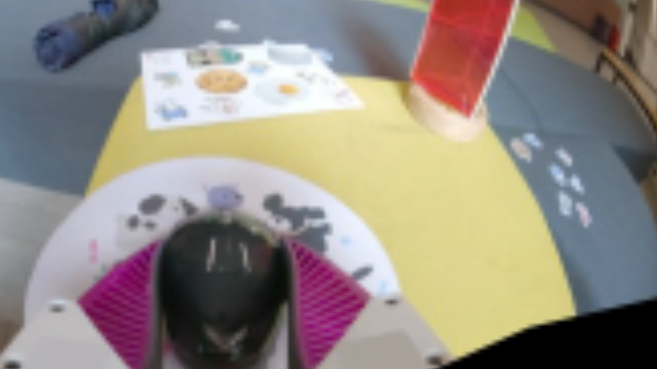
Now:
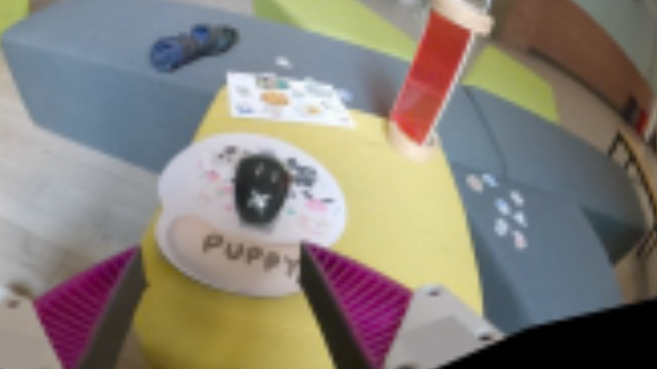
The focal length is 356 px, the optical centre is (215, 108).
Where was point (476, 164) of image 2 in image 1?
[514, 122]
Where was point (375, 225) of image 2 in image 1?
[445, 288]
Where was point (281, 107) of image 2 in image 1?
[235, 95]
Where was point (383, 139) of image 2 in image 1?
[408, 116]
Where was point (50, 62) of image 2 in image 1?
out of view
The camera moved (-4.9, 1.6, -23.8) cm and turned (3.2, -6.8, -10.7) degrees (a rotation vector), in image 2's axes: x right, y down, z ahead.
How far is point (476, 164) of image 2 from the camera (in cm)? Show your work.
In image 1: (514, 122)
Lens distortion: too large to triangulate
Depth by eye ~ 59.9 cm
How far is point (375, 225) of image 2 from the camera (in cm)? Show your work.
In image 1: (445, 288)
Lens distortion: too large to triangulate
Depth by eye ~ 38.9 cm
